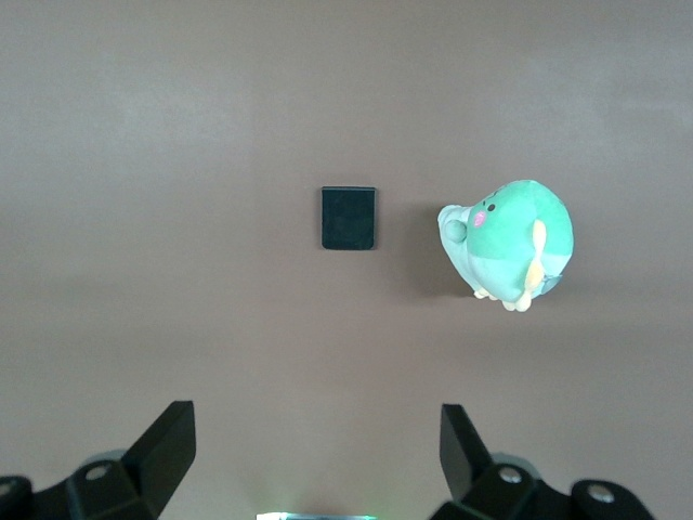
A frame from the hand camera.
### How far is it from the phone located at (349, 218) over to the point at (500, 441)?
Roughly 41.0 cm.

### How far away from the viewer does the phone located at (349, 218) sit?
I'd say 57.2 cm.

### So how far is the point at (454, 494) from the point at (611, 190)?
It's about 55.9 cm.

